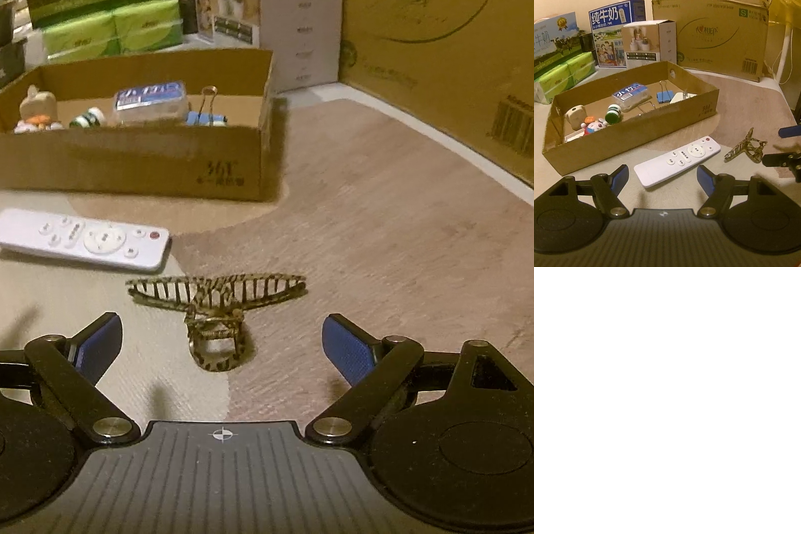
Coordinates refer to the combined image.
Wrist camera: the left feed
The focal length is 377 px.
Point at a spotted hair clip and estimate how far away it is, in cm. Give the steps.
Position in the image: (219, 309)
Endpoints: (215, 276), (220, 372)
Apparent size = sqrt((220 - 215)^2 + (372 - 276)^2) = 96 px
True size: about 5.2 cm
Depth = focal length * true size / apparent size = 377 * 5.2 / 96 = 20.4 cm
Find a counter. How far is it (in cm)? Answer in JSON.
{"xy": [399, 234], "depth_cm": 25.4}
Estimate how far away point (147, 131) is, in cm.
26.0
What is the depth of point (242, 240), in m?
0.261
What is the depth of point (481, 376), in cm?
7.2
